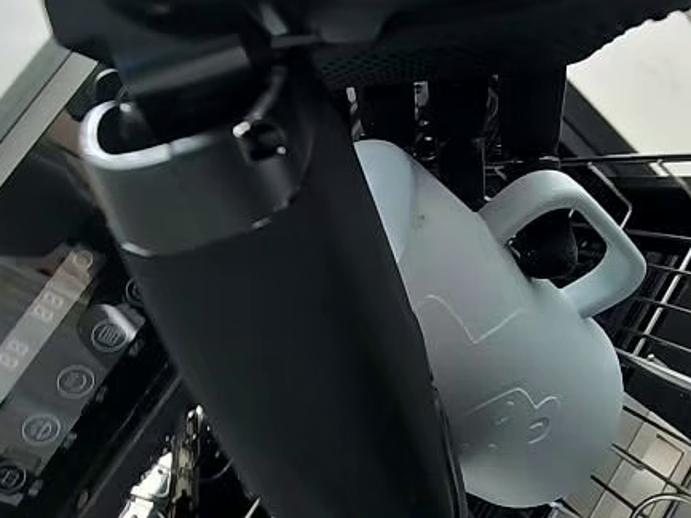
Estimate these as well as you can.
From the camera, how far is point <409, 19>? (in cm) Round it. 5
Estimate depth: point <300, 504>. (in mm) 75
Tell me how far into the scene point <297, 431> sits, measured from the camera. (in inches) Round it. 3
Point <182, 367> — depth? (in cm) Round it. 7
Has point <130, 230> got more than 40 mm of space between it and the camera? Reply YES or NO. YES
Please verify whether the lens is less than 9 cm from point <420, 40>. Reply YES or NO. YES
